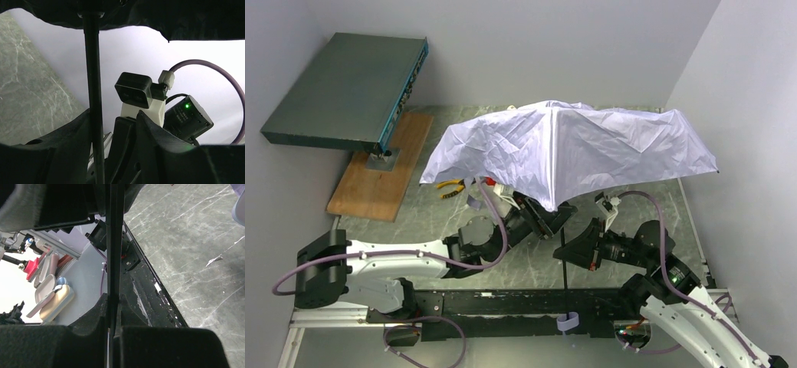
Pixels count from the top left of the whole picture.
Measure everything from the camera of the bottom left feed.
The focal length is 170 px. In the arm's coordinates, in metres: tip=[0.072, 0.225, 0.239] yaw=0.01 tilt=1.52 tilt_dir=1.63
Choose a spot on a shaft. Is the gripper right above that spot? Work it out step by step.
Shaft: pixel (114, 253)
Spot straight below the gripper: (212, 343)
Offset right in the image: about 0.039 m (as if seen from straight overhead; perspective puts the point's pixel left of the landing spot)
Offset up in the image: about 0.002 m
Image right, in the arm's axes = (cos(yaw), sin(yaw)) = (cos(0.01), sin(0.01)) = (1.000, 0.010)
Image up, in the arm's axes = (-sin(yaw), cos(yaw)) = (-0.010, 1.000)
Move = offset right * image right + offset up * image up = 0.039 * (1.000, 0.010) + 0.002 * (-0.010, 1.000) = (0.039, 0.002) m
Target = tip + move = (0.072, 0.225) + (0.039, 0.002) = (0.111, 0.227) m
Length of the move = sqrt(0.039^2 + 0.002^2) = 0.039 m
Lined up (within 0.02 m)? 0.039 >= 0.02, so no
